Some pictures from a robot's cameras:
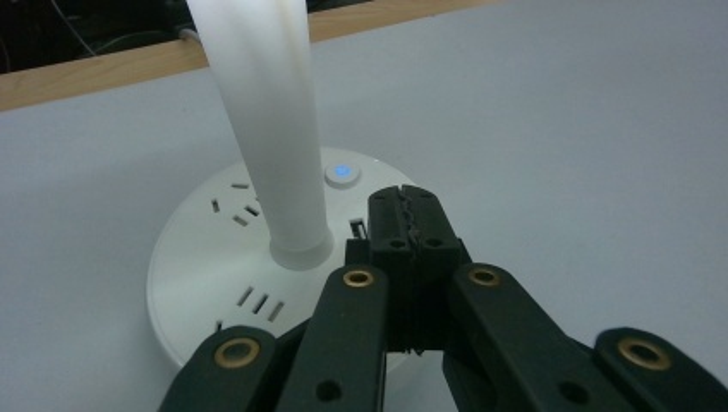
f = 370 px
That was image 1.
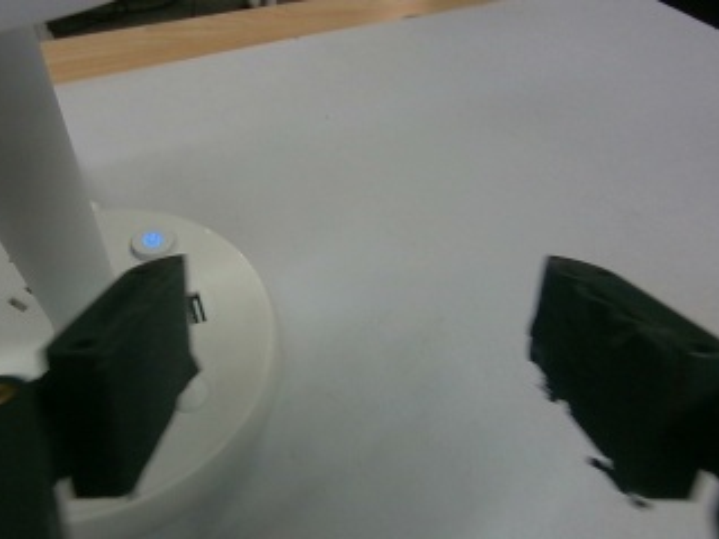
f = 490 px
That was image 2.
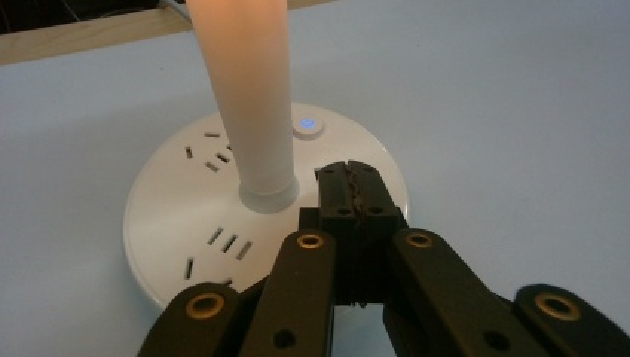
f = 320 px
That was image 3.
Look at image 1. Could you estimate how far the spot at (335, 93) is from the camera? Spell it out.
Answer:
twenty-seven centimetres
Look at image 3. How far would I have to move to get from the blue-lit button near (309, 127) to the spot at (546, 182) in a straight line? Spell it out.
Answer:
fourteen centimetres
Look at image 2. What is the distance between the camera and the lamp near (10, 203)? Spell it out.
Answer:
ten centimetres
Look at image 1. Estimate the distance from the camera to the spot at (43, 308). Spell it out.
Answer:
sixteen centimetres
